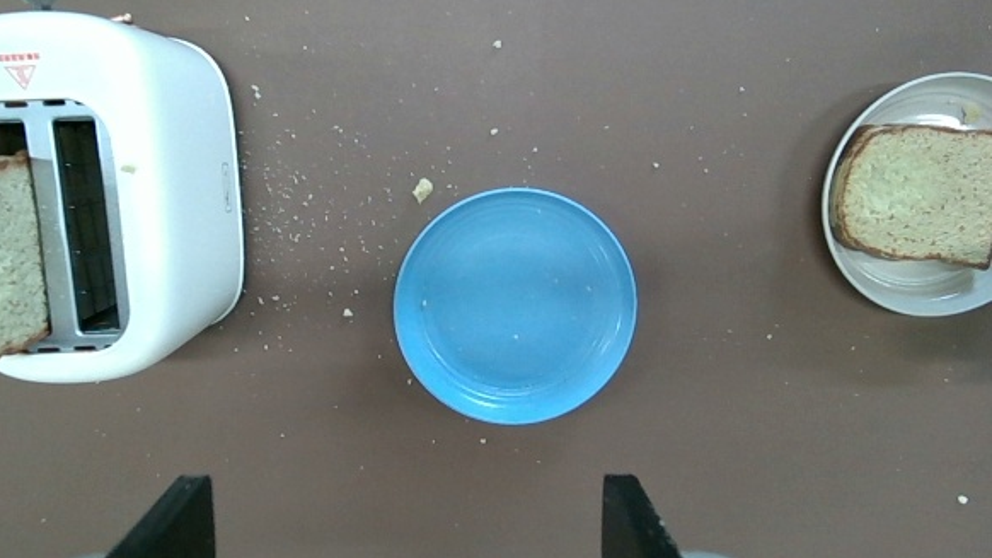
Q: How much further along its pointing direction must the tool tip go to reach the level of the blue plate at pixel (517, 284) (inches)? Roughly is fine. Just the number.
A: 15
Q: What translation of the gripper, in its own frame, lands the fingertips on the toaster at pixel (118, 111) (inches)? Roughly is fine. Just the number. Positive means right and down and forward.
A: (-7, -5, 9)
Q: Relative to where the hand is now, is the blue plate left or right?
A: right
